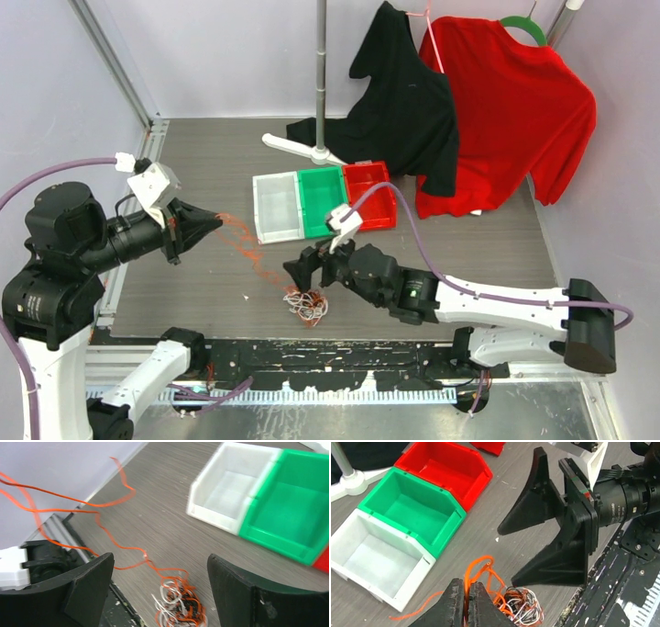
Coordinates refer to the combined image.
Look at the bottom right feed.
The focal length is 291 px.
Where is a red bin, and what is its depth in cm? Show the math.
Position in the image: (446, 460)
Edge pixels: (413, 444), (484, 489)
Span in pixels = √((484 − 413)² + (489 − 444)²) = 84 px
True span ≈ 18.6 cm
Distance from the camera = focal length × true span / span in pixels = 291 × 18.6 / 84 = 64.4 cm
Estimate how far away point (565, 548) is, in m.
0.279
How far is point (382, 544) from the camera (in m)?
0.615
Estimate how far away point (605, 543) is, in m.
0.616
